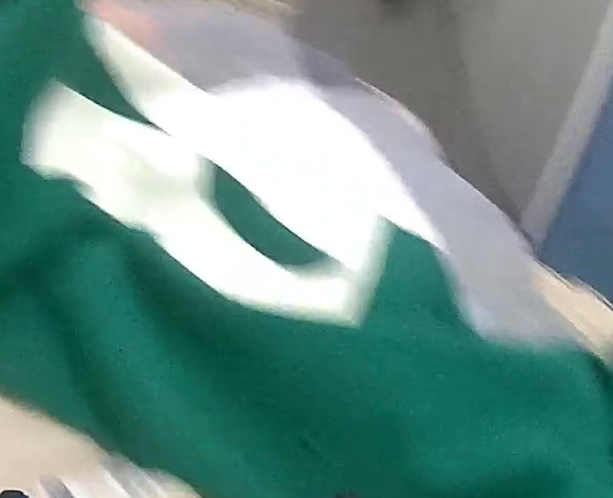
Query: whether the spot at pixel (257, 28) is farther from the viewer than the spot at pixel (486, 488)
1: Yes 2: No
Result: 1
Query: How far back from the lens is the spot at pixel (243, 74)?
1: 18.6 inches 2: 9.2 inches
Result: 1
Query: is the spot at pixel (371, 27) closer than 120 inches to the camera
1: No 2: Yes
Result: 2
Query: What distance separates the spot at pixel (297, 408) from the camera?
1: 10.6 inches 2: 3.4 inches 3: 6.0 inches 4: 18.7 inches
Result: 1
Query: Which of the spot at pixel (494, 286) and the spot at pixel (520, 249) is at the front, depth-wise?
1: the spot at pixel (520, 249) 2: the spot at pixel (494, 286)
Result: 2
